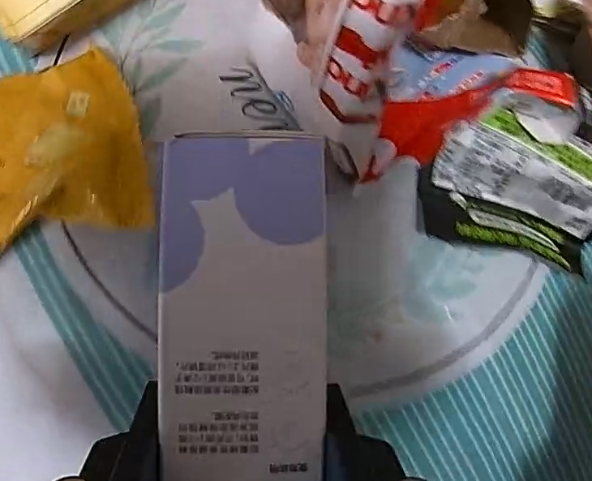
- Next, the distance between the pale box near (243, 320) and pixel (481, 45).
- Around 10.8 cm
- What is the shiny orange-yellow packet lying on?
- It is lying on a white and teal patterned tablecloth.
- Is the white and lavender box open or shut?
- It looks shut.
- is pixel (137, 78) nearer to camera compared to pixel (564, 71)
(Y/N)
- Y
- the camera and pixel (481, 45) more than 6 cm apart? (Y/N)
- Y
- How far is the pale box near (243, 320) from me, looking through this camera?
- Around 10.7 cm
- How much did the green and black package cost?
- The photo doesn't show a price I can read, so I can't tell.
